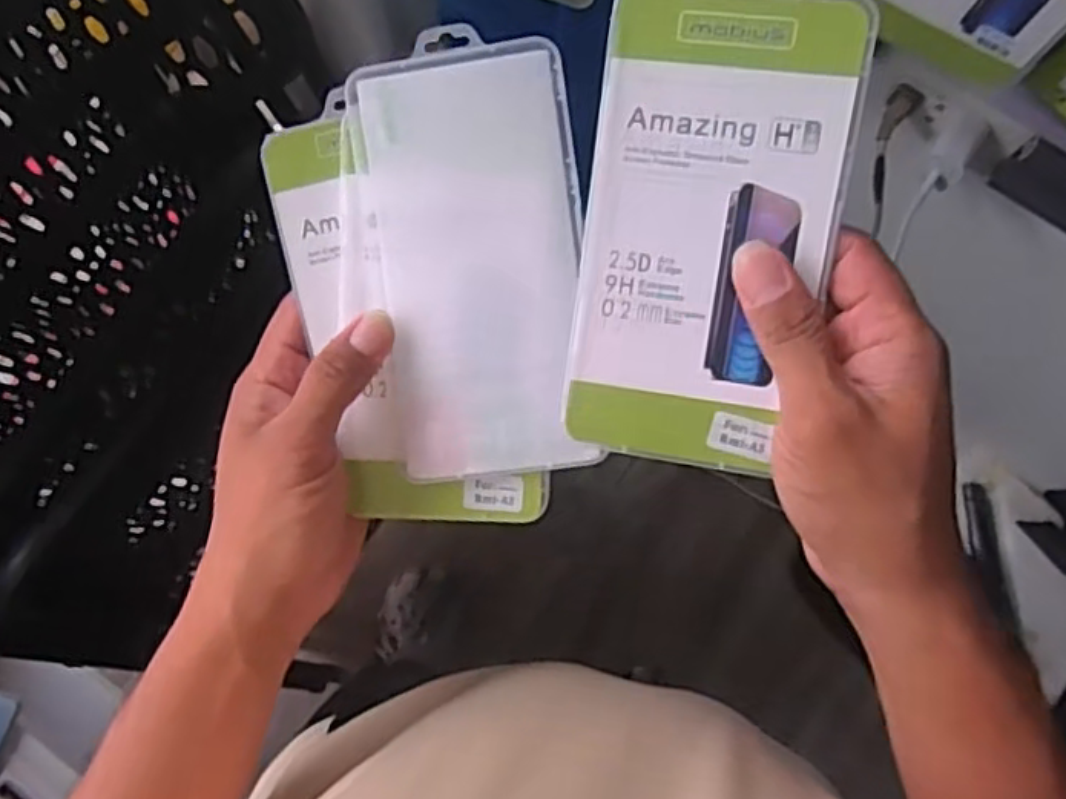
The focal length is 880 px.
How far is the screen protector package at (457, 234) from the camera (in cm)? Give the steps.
Edges: (451, 49), (492, 477)
Actual size ≈ 18.1 cm
Size in pixels = √((492 − 451)² + (477 − 49)²) = 430 px
Depth = focal length × actual size ÷ size in pixels = 880 × 18.1 ÷ 430 = 37.0 cm
